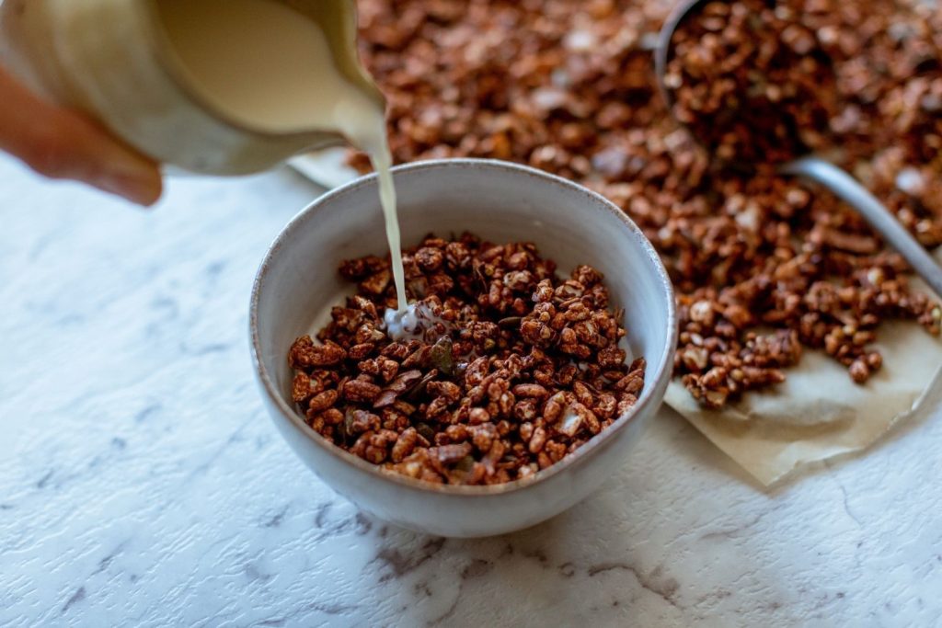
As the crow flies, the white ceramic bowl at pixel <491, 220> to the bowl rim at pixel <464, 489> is 12.4 cm.
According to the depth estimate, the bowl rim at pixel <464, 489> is 36.7 cm from the camera.
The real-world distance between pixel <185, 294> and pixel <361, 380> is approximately 11.8 cm.
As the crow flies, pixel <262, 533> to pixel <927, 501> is 21.7 cm.
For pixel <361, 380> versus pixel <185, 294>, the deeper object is pixel <185, 294>.
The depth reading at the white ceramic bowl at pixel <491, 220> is 46.0 cm.
